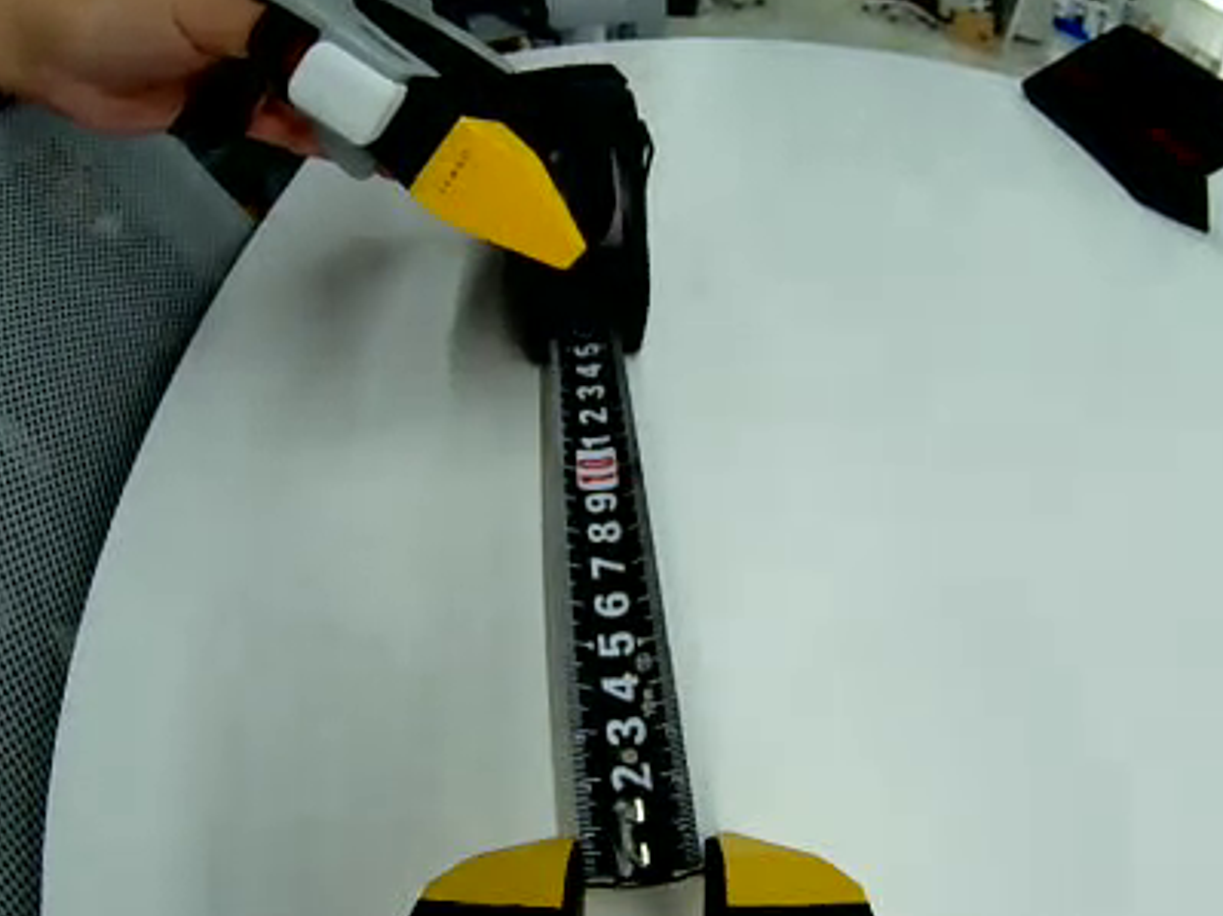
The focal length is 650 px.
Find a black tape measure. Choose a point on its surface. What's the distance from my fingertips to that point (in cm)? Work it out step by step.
Where the fingertips would meet: at (664, 809), depth ≈ 12.5 cm
Black tape measure: at (614, 657), depth ≈ 13.9 cm
Forward = object depth - fingertip depth = 13.9 - 12.5 = 1.4 cm
Right of the fingertips ≈ -1.1 cm
Down from the fingertips ≈ -3.0 cm
Total distance = √(forward² + right² + down²) = √(1.4² + (-1.1)² + (-3.0)²) = 3.5 cm
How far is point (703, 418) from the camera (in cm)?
19.5
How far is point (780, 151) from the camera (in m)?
0.31
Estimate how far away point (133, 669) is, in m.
0.15
